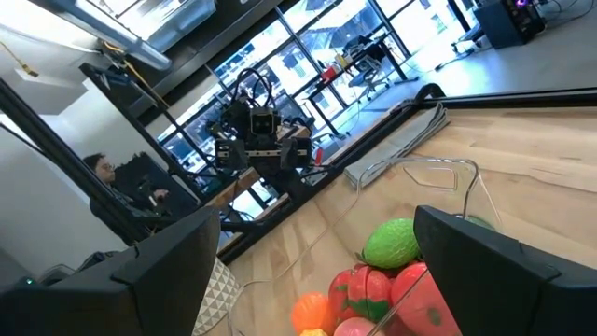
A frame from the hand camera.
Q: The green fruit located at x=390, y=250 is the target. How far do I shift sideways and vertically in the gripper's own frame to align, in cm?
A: Move the gripper 8.4 cm right and 13.2 cm down.
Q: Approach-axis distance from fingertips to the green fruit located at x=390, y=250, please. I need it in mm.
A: It's 163 mm.
